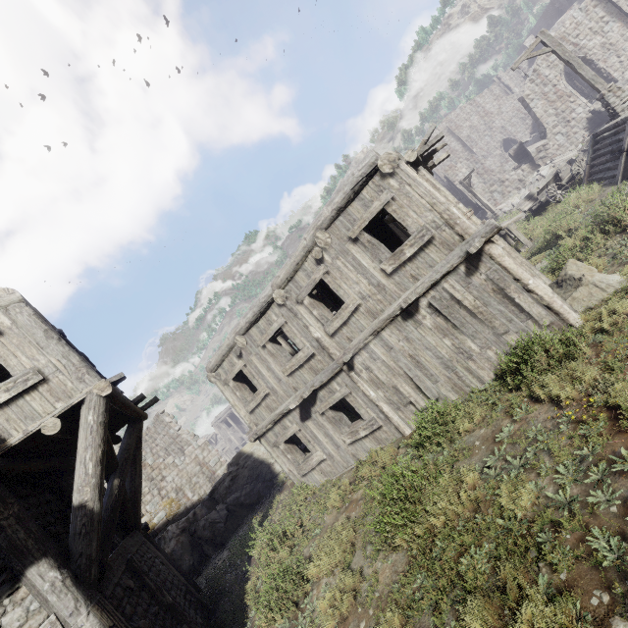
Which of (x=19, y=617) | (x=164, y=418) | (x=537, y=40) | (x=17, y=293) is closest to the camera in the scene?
(x=19, y=617)

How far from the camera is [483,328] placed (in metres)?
7.04

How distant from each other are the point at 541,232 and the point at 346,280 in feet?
36.1

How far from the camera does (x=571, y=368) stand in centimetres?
536

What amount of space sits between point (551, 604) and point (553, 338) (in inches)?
190

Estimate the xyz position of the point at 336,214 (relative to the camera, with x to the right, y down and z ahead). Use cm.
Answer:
(54, -243, 767)

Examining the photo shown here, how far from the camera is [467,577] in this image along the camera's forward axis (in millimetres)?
3875

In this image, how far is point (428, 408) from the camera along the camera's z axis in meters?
7.41

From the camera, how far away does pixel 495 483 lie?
15.8ft

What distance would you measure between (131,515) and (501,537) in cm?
943

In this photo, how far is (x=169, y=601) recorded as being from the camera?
7.16 metres

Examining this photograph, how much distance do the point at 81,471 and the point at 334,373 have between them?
231 inches

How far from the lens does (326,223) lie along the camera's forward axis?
25.7ft

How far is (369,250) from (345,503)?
6374 millimetres

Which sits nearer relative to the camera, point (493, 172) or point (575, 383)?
point (575, 383)

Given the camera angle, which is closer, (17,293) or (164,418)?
(17,293)

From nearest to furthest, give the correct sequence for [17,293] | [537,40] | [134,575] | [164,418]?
[17,293] → [134,575] → [537,40] → [164,418]

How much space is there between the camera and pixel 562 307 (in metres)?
6.31

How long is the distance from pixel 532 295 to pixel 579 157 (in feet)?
74.5

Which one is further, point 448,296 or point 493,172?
point 493,172

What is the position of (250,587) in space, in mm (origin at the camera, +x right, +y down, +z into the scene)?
(-1587, 6854, 7875)

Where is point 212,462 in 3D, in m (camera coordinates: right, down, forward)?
(-7.05, 10.33, 21.81)

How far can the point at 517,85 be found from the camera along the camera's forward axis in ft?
155
